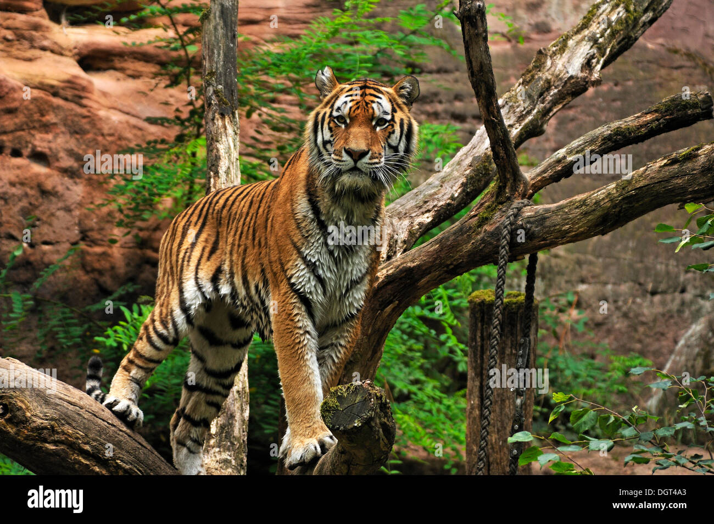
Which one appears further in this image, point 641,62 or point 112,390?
point 641,62

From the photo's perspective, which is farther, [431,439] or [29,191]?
[29,191]

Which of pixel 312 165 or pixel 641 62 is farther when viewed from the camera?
pixel 641 62

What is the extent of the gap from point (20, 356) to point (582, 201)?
236 inches

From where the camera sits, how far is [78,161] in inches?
294

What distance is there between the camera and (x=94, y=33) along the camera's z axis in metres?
7.90

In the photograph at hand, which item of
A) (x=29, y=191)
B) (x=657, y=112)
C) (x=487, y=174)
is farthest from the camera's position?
(x=29, y=191)

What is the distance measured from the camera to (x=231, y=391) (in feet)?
16.1

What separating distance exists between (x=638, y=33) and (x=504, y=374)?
265cm

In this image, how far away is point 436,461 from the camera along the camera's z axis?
7414 millimetres

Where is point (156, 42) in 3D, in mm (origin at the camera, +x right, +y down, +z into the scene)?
(-2313, -2535, 7867)

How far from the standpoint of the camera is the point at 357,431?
2.42 meters

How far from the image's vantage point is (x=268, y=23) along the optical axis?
830 centimetres

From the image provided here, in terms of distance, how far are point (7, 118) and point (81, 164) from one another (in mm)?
855

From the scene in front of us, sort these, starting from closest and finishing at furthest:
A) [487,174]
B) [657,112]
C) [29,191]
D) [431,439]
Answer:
[657,112] < [487,174] < [431,439] < [29,191]

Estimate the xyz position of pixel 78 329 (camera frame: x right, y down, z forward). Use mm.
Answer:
(-2562, 620, 6270)

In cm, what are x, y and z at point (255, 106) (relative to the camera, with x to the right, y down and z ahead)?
(-99, -150, 659)

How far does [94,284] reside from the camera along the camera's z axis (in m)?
7.47

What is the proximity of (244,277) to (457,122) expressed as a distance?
561 cm

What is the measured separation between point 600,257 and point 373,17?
4.31m

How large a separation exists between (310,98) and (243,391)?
3190 millimetres

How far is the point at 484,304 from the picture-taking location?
462 centimetres

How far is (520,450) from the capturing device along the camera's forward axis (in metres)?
3.55
